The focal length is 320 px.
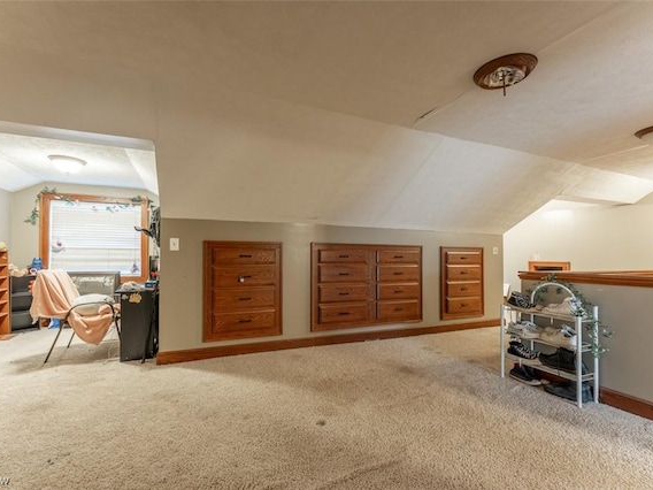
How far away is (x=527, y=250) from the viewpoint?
683cm

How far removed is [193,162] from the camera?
270 cm

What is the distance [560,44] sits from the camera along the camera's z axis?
170 cm

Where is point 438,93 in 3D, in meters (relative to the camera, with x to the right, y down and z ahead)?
(0.76, -1.02, 2.19)

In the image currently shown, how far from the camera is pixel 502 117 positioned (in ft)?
8.48

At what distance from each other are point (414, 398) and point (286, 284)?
5.89 feet

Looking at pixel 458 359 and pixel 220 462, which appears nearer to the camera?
pixel 220 462

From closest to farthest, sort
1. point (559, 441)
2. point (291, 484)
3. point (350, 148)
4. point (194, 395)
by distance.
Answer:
point (291, 484), point (559, 441), point (194, 395), point (350, 148)

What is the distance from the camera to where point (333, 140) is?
2.77 meters

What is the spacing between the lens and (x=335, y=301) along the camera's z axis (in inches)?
151

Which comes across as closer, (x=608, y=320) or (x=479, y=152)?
(x=608, y=320)

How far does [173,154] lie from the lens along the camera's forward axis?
8.48ft

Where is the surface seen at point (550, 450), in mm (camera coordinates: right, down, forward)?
(1221, 1124, 1787)

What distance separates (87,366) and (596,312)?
4.33 meters

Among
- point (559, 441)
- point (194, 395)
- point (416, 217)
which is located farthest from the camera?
point (416, 217)

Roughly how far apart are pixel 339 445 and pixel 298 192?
2.26 m

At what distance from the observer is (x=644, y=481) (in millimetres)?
1551

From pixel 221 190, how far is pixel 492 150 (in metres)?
2.74

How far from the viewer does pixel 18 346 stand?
3595 mm

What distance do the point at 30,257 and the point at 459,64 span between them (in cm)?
625

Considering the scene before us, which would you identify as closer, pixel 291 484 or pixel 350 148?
pixel 291 484

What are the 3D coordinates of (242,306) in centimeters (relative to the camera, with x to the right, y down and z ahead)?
(-91, 66, 339)

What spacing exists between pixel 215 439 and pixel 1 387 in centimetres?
205
